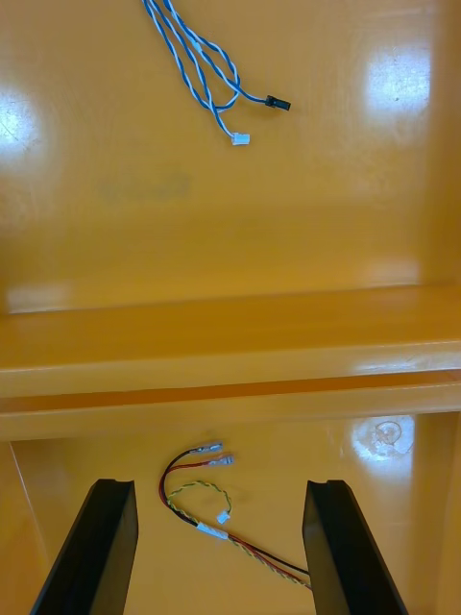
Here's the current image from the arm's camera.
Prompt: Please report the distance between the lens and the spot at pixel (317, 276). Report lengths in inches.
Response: 8.5 inches

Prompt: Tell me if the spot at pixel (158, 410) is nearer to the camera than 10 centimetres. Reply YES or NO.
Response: NO

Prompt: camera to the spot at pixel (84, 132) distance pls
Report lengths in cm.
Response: 19.3 centimetres

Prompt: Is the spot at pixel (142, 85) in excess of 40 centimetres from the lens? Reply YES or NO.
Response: NO

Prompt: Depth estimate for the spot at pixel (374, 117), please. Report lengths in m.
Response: 0.190 metres

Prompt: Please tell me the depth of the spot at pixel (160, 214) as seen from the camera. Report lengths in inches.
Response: 8.1 inches

